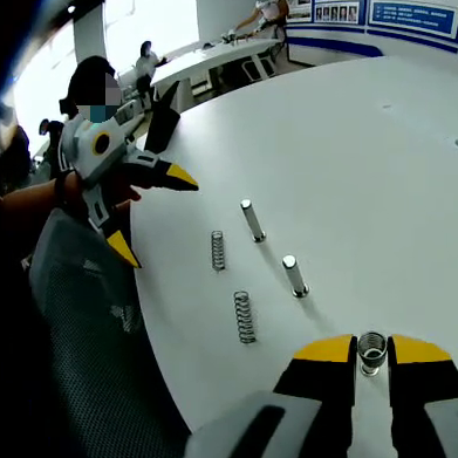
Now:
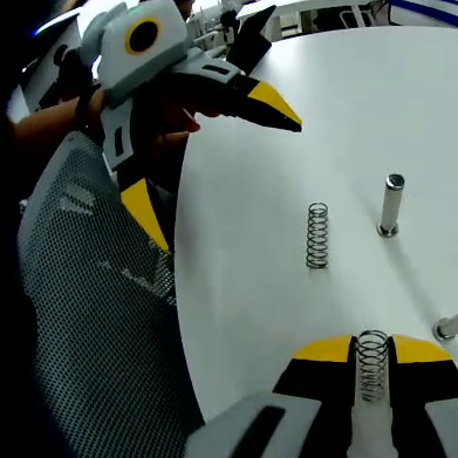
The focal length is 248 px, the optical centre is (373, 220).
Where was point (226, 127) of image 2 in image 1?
[157, 194]
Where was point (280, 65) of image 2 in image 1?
[189, 135]
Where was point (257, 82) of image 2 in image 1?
[170, 164]
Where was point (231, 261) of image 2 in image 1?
[175, 278]
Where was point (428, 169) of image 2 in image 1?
[289, 192]
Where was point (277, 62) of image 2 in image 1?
[187, 131]
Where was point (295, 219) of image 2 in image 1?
[208, 244]
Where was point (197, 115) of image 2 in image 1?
[138, 188]
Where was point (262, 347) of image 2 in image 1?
[199, 323]
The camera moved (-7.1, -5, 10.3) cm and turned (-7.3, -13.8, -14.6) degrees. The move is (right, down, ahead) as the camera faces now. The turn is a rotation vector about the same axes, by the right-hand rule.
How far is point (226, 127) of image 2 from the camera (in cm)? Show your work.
In image 1: (157, 194)
Lens distortion: too large to triangulate
Depth ~ 27.2 cm
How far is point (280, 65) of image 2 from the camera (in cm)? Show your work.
In image 1: (189, 135)
Lens distortion: too large to triangulate
Depth ~ 38.6 cm
